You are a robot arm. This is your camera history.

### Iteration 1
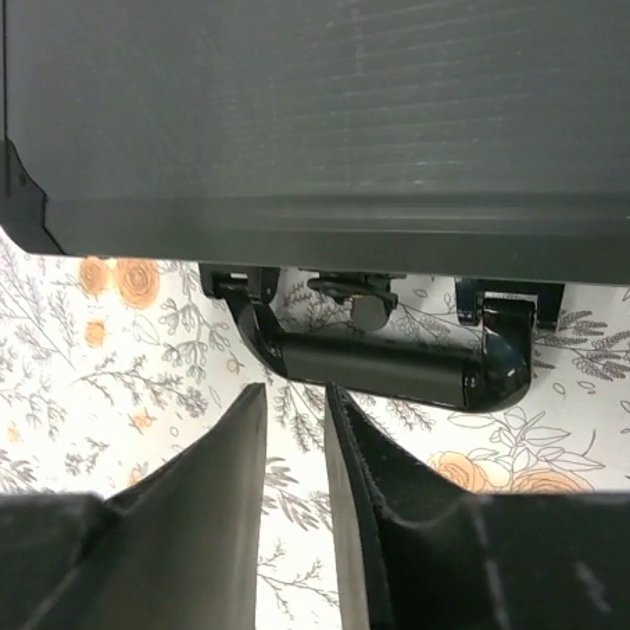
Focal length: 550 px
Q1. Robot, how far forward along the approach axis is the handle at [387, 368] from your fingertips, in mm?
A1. roughly 57 mm

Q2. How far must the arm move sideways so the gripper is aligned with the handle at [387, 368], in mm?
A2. right by 40 mm


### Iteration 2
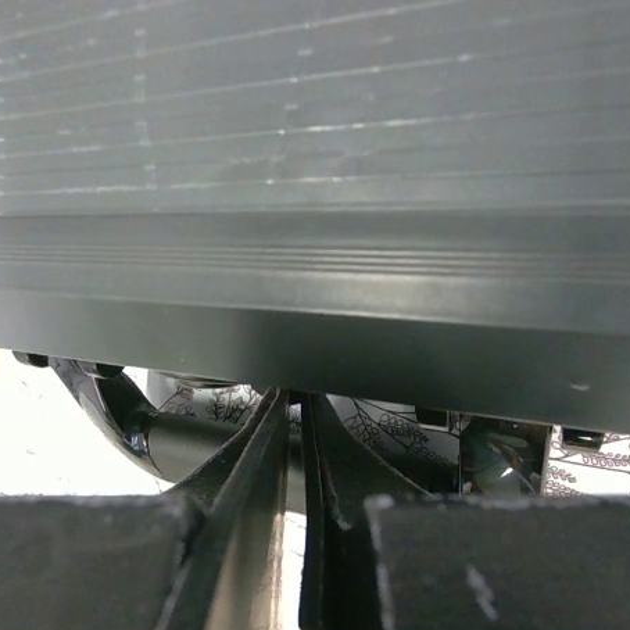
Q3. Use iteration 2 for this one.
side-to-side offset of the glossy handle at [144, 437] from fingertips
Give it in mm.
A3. left by 48 mm

